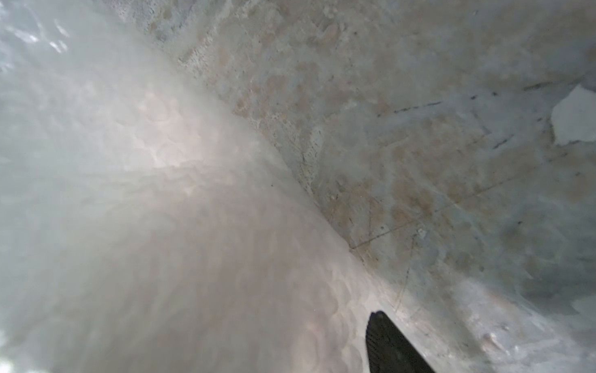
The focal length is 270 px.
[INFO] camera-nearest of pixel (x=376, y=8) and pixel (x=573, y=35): Pixel (x=573, y=35).
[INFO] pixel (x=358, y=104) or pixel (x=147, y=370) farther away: Pixel (x=358, y=104).
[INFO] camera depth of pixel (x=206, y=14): 6 inches.
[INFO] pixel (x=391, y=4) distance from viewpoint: 4 inches.
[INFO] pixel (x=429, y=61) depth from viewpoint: 4 inches.
